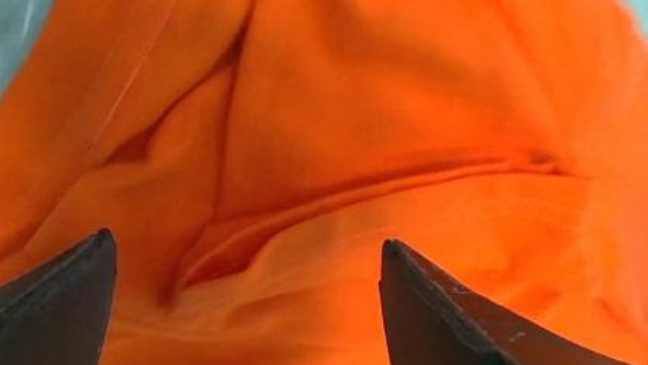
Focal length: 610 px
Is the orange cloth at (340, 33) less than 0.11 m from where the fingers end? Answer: Yes
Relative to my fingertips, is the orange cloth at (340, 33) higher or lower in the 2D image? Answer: Higher
